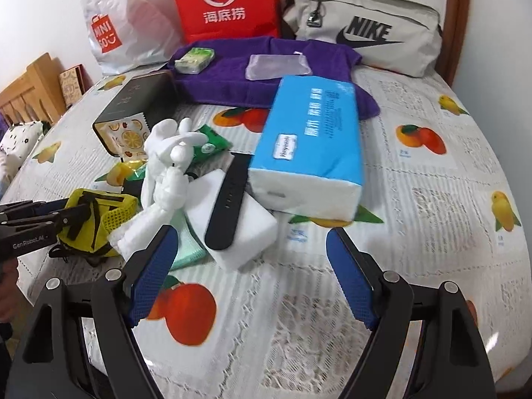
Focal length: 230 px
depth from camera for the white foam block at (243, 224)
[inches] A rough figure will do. 6 in
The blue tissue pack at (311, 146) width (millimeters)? 86 mm
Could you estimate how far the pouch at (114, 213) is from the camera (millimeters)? 189 mm
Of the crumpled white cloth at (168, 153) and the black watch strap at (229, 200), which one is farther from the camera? the crumpled white cloth
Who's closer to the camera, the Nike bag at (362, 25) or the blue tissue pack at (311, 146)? the blue tissue pack
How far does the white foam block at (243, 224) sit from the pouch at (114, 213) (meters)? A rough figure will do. 0.13 m
